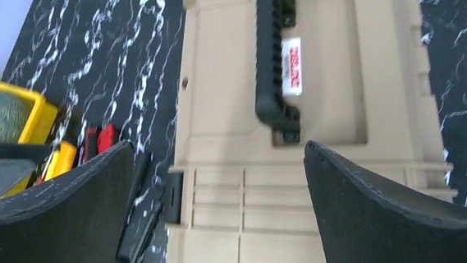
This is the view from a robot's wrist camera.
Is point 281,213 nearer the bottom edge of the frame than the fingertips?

Yes.

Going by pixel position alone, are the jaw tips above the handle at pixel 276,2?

No.

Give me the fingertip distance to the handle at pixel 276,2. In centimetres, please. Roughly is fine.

18 centimetres.

